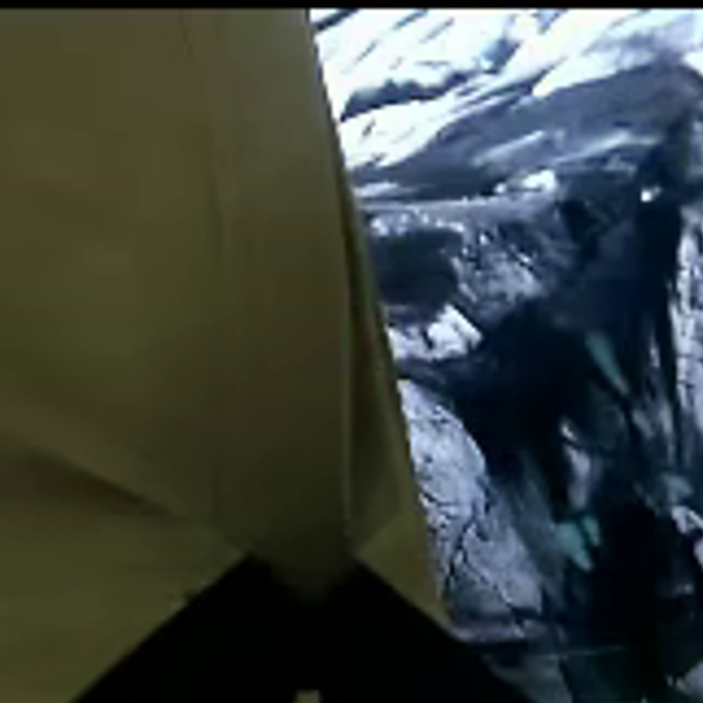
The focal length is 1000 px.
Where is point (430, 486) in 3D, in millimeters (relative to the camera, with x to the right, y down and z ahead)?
(19, 33, 242)

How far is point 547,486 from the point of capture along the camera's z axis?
9.42 inches

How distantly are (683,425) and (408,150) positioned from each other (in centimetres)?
8.8

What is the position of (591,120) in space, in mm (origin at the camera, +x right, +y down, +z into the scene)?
(48, -46, 208)

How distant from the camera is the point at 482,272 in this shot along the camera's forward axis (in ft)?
0.727

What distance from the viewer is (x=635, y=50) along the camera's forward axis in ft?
0.667

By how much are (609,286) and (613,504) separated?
2.13 inches

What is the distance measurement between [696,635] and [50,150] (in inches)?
7.54

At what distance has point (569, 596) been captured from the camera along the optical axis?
0.250 metres

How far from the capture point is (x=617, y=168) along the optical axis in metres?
0.211

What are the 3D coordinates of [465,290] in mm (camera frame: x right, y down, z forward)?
(25, -13, 223)

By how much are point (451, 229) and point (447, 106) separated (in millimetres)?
25

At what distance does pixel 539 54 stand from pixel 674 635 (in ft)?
0.471

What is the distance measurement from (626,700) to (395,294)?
0.411 feet

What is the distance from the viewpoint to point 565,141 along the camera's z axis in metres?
0.210

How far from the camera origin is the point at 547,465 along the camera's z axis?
0.237m

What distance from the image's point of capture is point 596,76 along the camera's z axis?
205 millimetres

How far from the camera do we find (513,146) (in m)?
0.211
